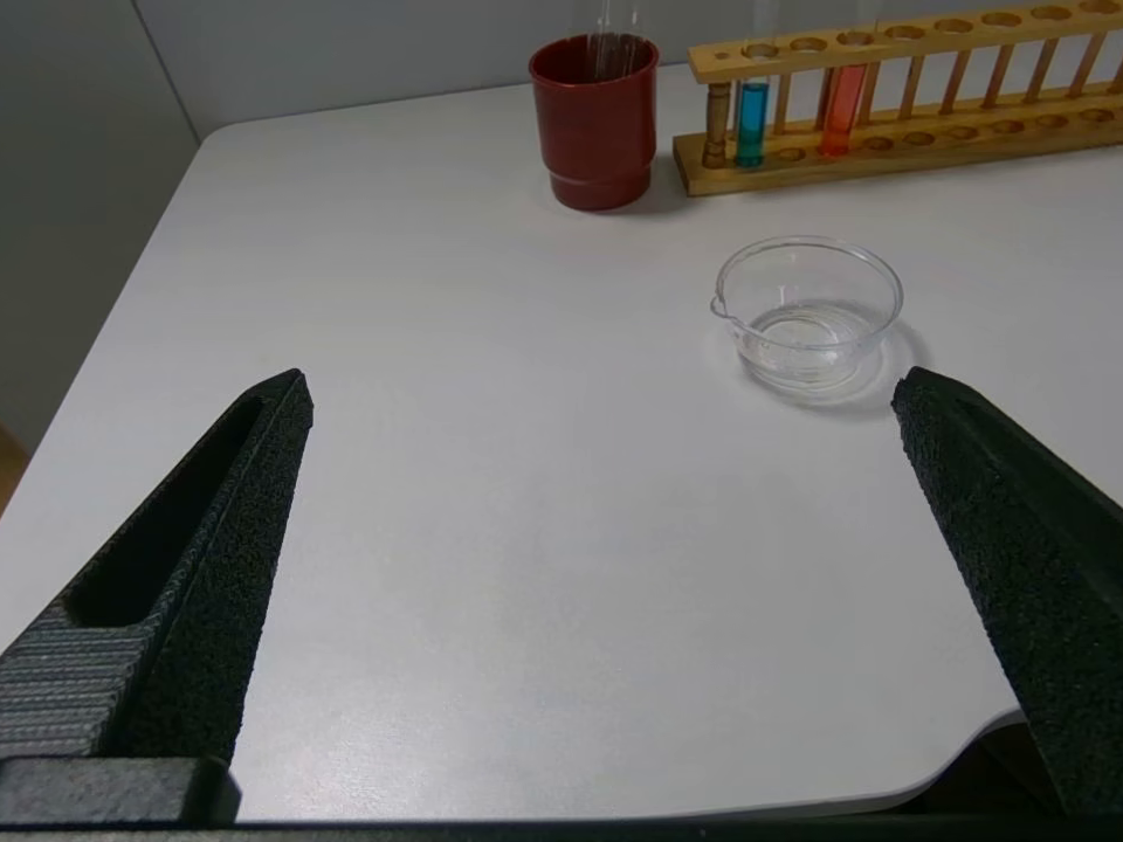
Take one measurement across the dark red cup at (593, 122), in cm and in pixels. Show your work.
Real span ≈ 7.4 cm
Endpoints: (538, 121), (654, 124)
Span in the image = sqrt((654 - 538)^2 + (124 - 121)^2) = 116 px
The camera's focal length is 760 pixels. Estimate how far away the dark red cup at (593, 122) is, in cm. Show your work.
Depth = focal length * real span / span in the image = 760 * 7.4 / 116 = 48.5 cm
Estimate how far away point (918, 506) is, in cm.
32.5
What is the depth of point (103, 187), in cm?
74.2
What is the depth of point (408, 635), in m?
0.310
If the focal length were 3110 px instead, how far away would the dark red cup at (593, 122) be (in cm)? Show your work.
Depth = focal length * real span / span in the image = 3110 * 7.4 / 116 = 198.4 cm
